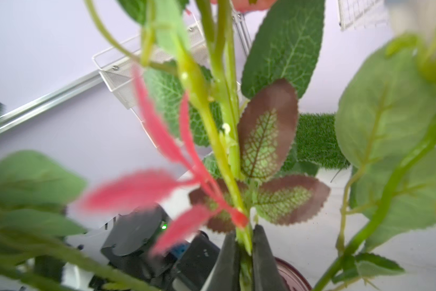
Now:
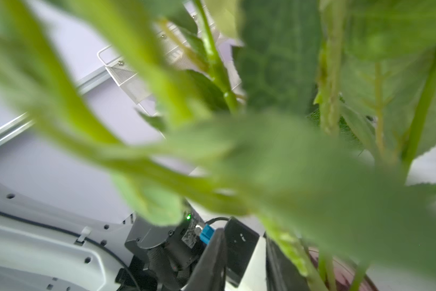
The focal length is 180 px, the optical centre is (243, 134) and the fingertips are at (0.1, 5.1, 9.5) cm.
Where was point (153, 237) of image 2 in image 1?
[128, 244]
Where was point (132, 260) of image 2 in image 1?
[107, 266]
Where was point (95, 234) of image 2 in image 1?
[73, 238]
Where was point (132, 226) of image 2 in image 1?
[110, 232]
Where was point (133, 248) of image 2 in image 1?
[108, 255]
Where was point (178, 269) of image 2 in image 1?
[151, 277]
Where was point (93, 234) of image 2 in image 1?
[71, 238]
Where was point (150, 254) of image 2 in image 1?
[124, 261]
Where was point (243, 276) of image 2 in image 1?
[202, 287]
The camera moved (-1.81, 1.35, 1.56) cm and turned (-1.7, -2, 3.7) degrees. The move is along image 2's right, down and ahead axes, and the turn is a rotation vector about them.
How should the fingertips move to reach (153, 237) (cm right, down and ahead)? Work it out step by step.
Match in image 1: (128, 244)
Lens distortion: small
Corrected for the turn = (128, 244) rotated by (1.7, 2, -3.7) degrees = (145, 241)
Parallax in x = 145 - 153 = -8 px, too small to triangulate
Depth by eye: about 17.5 cm
Right of the camera: about -8.8 cm
Down from the camera: about 9.3 cm
Offset = (right, down, depth) - fingertips = (-8.8, 9.3, 17.5) - (0.1, 5.1, 9.5) = (-8.9, 4.2, 8.0) cm
Would closing now pinch that exact spot? no
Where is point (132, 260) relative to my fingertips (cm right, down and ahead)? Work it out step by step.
Match in image 1: (107, 266)
Lens distortion: small
Corrected for the turn = (107, 266) rotated by (1.7, 2, -3.7) degrees = (127, 263)
Parallax in x = 127 - 132 = -5 px, too small to triangulate
Depth by eye: about 22.4 cm
Right of the camera: about -13.8 cm
Down from the camera: about 14.7 cm
Offset = (right, down, depth) - fingertips = (-13.8, 14.7, 22.4) - (0.1, 5.1, 9.5) = (-13.9, 9.6, 12.9) cm
Would closing now pinch that exact spot? no
